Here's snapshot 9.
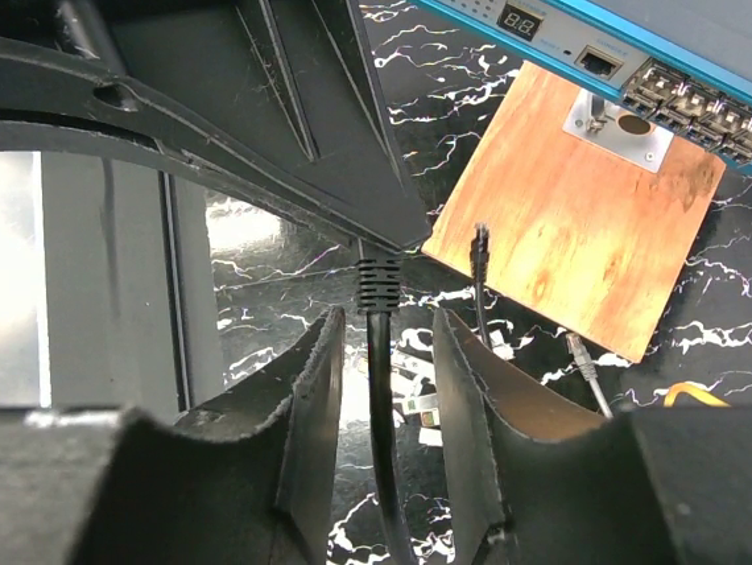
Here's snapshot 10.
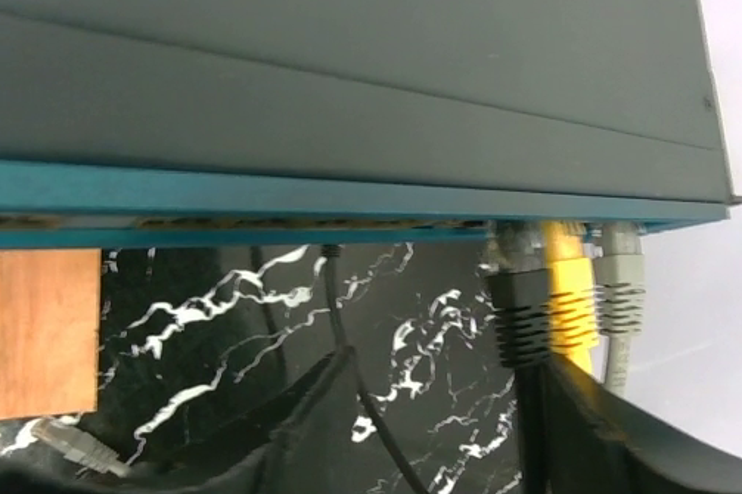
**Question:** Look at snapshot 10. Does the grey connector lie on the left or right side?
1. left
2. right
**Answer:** 1

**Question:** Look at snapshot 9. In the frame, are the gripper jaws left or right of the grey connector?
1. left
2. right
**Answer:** 1

